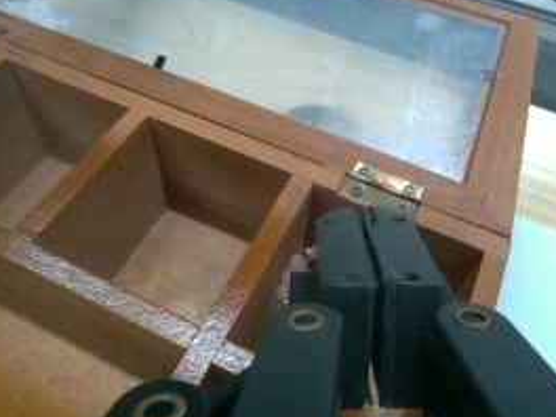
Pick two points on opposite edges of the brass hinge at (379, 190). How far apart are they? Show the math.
True size ≈ 2.5 cm
Edge pixels: (345, 177), (417, 204)
Size in the image = √((417 - 345)² + (204 - 177)²) = 77 px
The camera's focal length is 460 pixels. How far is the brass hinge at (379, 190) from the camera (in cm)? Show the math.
Depth = focal length × true size / size in the image = 460 × 2.5 / 77 = 14.9 cm
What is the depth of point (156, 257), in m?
0.181
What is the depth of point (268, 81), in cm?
25.3
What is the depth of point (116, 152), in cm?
15.0
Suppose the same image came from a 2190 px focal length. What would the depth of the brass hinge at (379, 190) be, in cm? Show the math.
Depth = focal length × true size / size in the image = 2190 × 2.5 / 77 = 71.1 cm
